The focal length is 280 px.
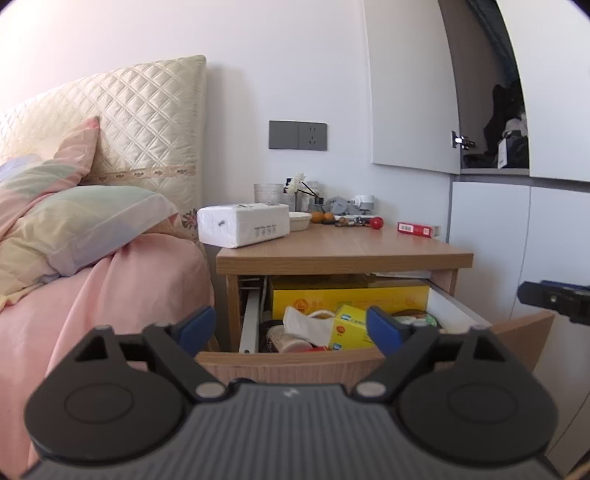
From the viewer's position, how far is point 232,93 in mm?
690

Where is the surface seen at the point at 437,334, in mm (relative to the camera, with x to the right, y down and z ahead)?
(52, 32, 84)

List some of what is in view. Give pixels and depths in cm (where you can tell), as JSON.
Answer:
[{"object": "smaller yellow carton", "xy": [349, 327], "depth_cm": 31.2}, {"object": "long yellow cardboard box", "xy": [350, 297]}, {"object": "wooden bedside counter", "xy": [343, 255], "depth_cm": 35.6}, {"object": "white tissue pack", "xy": [243, 225], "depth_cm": 38.0}, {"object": "red flat box", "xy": [419, 229], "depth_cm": 51.8}, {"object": "pulled-out wooden drawer", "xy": [295, 364], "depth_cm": 17.4}]

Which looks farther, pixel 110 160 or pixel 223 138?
pixel 223 138

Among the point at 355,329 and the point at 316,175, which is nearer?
the point at 355,329

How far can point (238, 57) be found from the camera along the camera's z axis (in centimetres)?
66.4

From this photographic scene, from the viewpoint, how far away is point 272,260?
346mm

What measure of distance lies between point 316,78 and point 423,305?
26.96 inches

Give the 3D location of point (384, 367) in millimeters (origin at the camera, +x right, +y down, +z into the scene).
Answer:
(25, 34, 67)

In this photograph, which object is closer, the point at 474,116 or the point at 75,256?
the point at 75,256

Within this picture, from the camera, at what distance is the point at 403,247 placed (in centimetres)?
40.3

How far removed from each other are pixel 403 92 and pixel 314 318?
75.4 centimetres

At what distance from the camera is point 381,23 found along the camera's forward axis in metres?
0.657

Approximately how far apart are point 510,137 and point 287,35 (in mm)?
775

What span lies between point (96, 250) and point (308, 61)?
2.470ft

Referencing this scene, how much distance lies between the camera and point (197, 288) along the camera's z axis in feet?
1.609

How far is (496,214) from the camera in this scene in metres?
0.624

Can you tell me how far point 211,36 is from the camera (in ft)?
2.072
